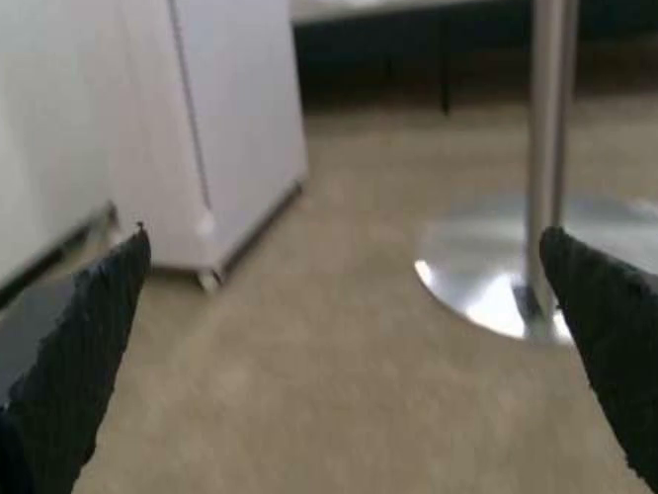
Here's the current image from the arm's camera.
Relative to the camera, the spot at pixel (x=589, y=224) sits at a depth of 118.1 centimeters.
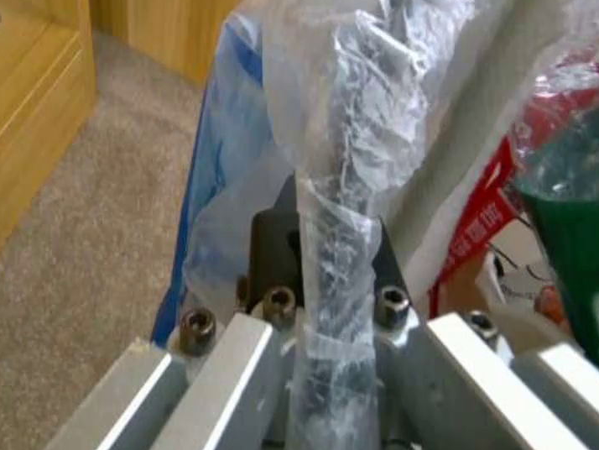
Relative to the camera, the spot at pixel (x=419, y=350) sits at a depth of 9.3 centimeters.
